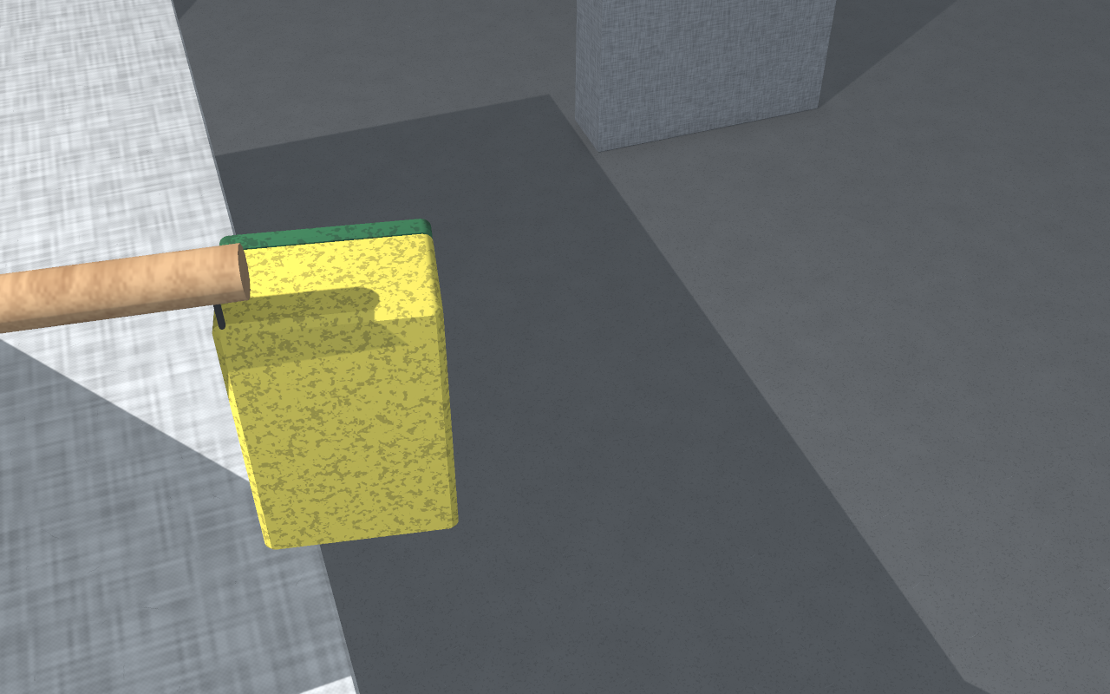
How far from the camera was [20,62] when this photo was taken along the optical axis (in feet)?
3.724

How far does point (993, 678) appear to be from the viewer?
147.6 cm

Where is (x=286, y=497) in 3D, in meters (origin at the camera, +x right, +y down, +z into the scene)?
(-0.075, 0.042, 0.325)

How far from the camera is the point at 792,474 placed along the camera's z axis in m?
1.731

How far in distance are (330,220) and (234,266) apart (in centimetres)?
198.0

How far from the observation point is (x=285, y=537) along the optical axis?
33.6 centimetres

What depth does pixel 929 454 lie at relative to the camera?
1762mm

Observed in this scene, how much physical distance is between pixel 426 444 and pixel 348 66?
2456 millimetres

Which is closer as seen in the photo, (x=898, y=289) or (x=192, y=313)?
(x=192, y=313)

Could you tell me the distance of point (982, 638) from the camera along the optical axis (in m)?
1.519

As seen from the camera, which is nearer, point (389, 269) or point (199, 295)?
point (199, 295)

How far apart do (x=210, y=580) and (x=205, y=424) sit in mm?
130

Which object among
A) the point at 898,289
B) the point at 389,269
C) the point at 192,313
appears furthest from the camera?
the point at 898,289

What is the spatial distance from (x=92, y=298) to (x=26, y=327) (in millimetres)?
18

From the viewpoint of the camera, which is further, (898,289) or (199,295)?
(898,289)

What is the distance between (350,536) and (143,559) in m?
0.402

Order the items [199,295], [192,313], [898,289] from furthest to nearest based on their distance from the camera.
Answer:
[898,289] → [192,313] → [199,295]

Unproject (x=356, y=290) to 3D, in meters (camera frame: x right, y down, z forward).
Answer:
(-0.050, -0.014, 0.293)

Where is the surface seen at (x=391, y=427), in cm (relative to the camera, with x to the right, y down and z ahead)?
(-4.4, 2.2, 31.3)

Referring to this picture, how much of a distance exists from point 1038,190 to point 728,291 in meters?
0.716

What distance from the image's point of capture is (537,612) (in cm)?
154.8

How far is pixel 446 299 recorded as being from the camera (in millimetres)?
2030

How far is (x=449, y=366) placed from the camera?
190.4 cm
